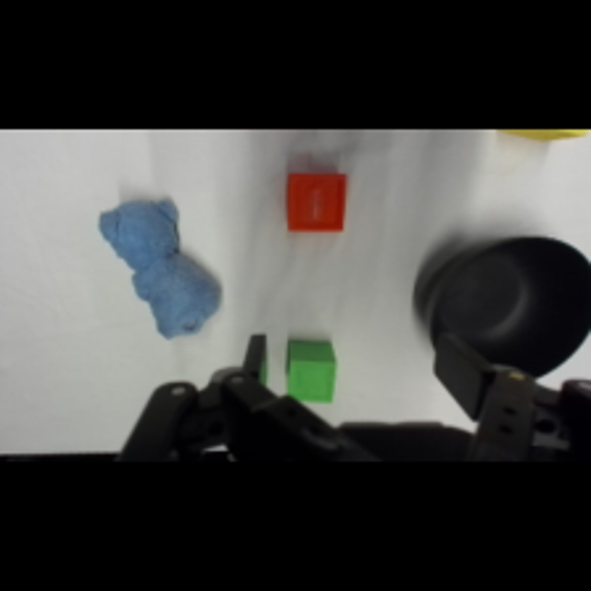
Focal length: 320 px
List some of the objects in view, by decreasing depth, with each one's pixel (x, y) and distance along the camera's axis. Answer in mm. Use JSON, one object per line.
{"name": "black bowl", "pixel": [523, 304], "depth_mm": 390}
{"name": "green cube", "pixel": [312, 368], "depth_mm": 378}
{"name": "blue teddy bear", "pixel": [180, 296], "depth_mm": 338}
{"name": "red cube", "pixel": [315, 201], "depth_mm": 312}

